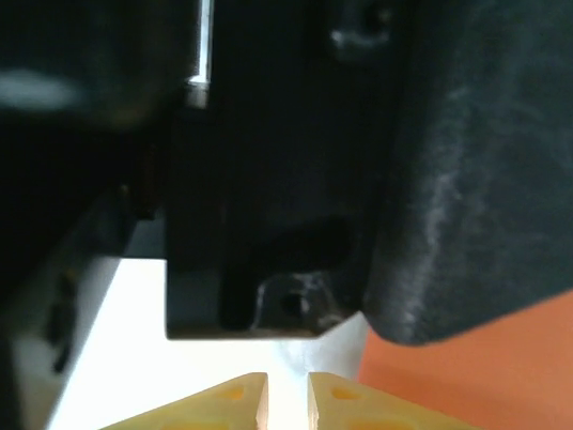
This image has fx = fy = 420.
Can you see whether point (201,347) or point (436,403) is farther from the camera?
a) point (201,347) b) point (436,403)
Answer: a
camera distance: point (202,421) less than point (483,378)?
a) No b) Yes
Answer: b
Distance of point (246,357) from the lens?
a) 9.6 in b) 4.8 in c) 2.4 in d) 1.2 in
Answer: b
